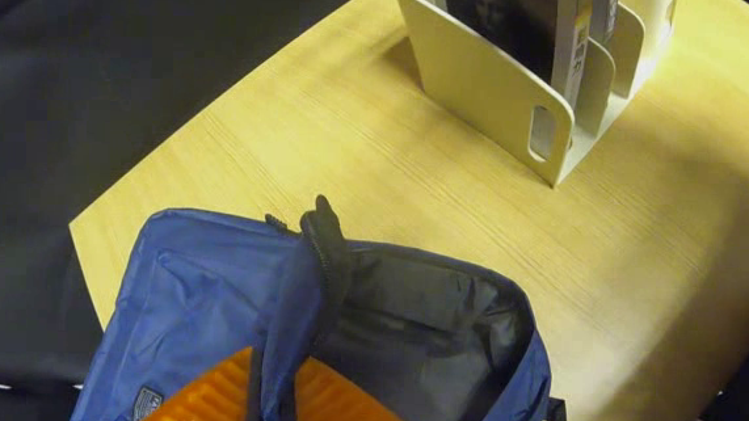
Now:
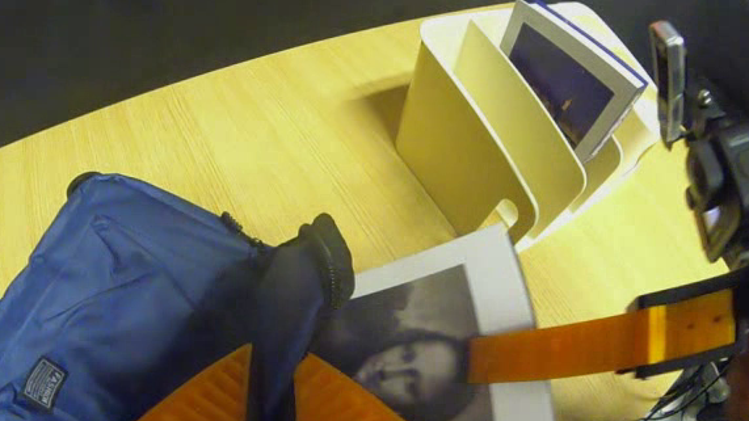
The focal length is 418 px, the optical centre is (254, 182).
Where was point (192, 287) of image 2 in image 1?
[255, 293]
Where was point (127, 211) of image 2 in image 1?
[185, 239]
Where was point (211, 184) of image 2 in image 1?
[264, 188]
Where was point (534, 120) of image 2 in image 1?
hidden
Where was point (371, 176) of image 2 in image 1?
[413, 130]
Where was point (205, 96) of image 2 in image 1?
[236, 110]
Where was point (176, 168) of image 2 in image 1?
[232, 184]
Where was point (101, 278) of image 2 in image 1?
[177, 305]
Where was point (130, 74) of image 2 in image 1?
[160, 112]
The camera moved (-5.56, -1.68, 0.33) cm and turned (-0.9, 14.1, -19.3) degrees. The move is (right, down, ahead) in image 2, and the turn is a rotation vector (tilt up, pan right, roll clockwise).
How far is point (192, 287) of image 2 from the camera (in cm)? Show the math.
Match in image 1: (255, 293)
Lens distortion: too large to triangulate
Estimated depth ~ 31.6 cm
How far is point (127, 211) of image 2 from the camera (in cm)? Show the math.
Match in image 1: (185, 239)
Lens distortion: too large to triangulate
Estimated depth ~ 33.8 cm
